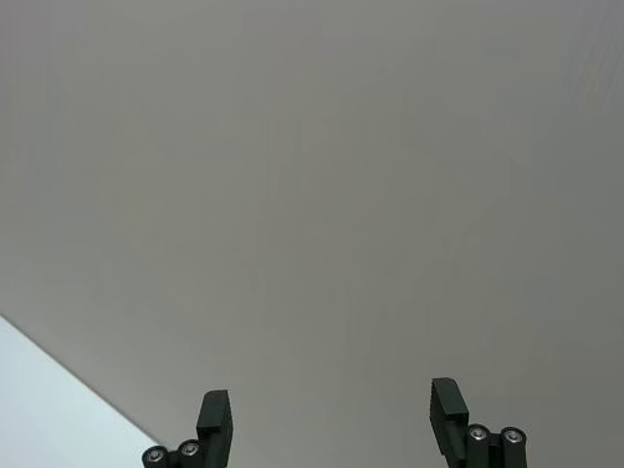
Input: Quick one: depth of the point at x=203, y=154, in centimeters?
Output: The depth is 31.2 cm.
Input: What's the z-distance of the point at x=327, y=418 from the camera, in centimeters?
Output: It's roughly 31.0 cm from the lens.
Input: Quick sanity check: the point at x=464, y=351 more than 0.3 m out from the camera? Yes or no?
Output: no
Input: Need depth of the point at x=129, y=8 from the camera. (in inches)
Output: Estimated at 12.6 in.
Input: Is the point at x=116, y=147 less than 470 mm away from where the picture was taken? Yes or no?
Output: yes
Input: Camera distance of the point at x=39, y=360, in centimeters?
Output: The camera is 49.1 cm from the point at x=39, y=360.
